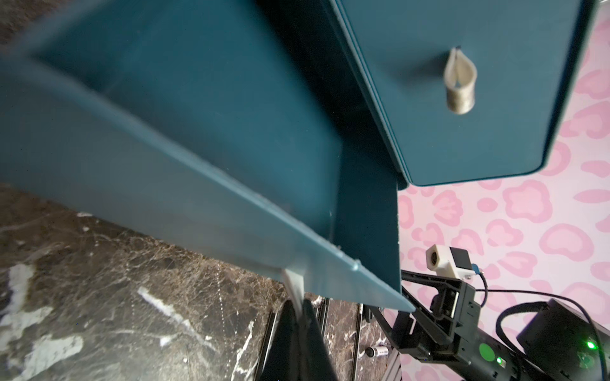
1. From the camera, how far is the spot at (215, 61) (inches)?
4.2 inches
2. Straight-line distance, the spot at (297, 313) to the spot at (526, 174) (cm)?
16.2 centimeters
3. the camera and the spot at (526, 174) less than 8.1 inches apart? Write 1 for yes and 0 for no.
1
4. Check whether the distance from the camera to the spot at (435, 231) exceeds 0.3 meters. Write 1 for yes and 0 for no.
1
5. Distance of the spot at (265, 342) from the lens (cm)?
22.8 centimeters
